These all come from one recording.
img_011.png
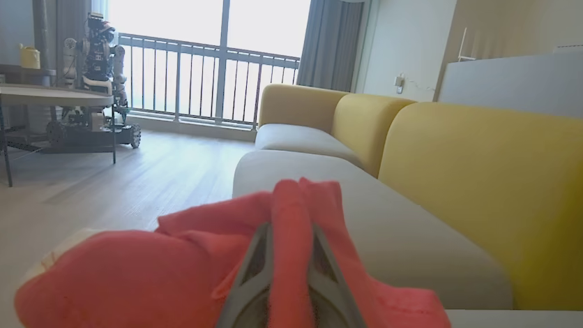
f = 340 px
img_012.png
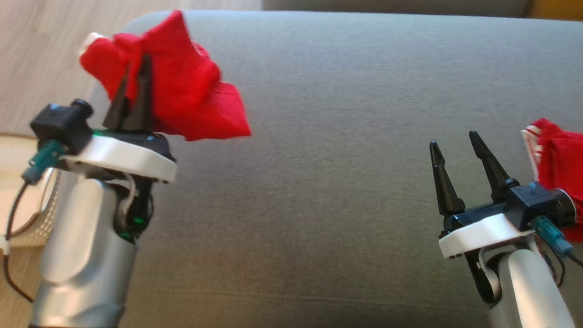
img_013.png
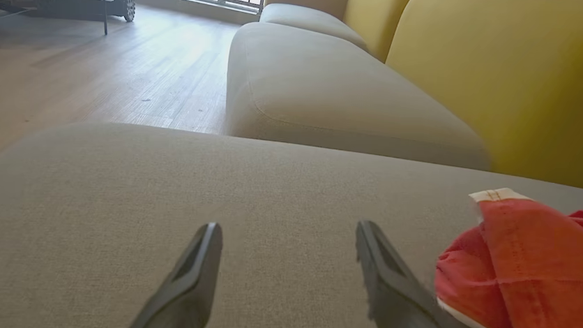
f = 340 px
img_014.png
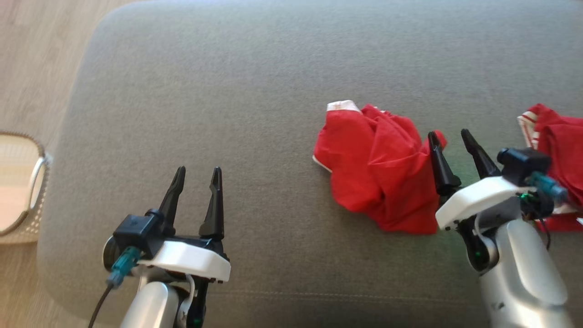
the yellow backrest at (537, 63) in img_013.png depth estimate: 0.8 m.
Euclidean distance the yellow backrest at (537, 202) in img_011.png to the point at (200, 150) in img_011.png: 2.8 m.
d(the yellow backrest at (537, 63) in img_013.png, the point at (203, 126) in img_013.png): 1.1 m.
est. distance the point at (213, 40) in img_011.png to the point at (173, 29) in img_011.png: 0.4 m.
